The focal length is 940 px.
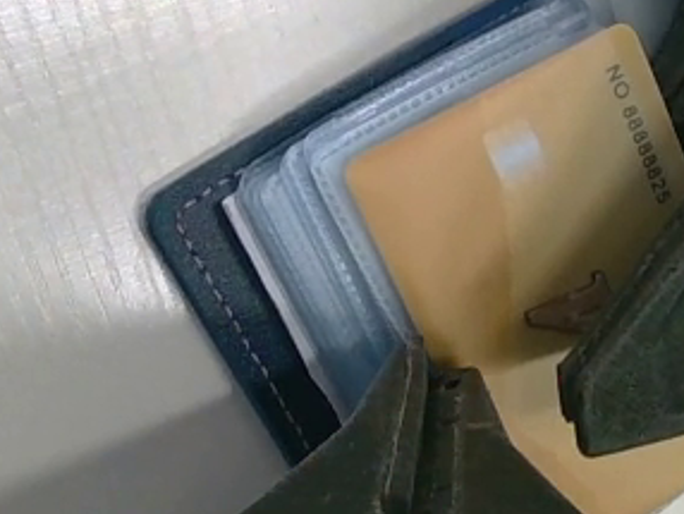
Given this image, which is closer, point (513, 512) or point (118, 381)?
point (513, 512)

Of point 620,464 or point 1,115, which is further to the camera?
point 620,464

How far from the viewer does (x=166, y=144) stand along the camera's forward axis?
5.42 inches

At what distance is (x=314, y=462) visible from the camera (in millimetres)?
99

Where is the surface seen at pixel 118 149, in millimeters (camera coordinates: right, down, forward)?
(-30, -15, 134)

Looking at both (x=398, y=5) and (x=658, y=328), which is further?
(x=398, y=5)

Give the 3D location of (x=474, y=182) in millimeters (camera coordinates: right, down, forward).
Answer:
(21, -11, 144)

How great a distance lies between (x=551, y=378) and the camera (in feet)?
0.503

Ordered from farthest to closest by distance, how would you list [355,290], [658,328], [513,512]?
[355,290]
[658,328]
[513,512]

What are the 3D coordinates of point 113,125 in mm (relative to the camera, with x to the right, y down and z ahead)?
(-30, -18, 134)

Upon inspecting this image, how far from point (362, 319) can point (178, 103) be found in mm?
42

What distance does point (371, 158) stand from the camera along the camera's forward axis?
0.141 m

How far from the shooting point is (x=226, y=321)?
0.470 feet

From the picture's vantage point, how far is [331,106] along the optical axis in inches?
5.93

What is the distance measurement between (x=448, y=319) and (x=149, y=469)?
50mm

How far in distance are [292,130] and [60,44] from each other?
35mm

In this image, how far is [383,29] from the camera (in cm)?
15.6

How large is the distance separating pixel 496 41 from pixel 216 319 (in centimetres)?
6.3

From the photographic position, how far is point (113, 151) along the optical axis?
0.134m

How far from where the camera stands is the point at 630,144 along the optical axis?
0.480 ft

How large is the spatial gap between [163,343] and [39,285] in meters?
0.019

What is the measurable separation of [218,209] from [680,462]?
3.54 inches

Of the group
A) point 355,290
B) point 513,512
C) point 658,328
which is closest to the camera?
point 513,512
